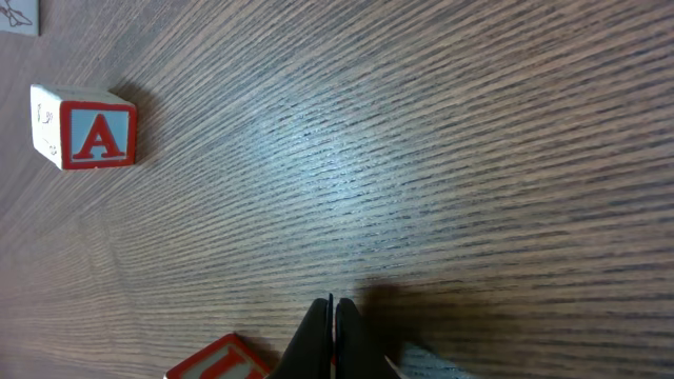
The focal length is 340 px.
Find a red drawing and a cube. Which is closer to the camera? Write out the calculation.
Red drawing: at (17, 19), depth ≈ 19.4 cm
Cube: at (82, 117), depth ≈ 13.8 cm
Compare the depths: 13.8 < 19.4
Closer to the camera: cube
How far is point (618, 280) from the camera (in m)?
0.067
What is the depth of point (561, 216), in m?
0.071
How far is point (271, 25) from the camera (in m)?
0.107
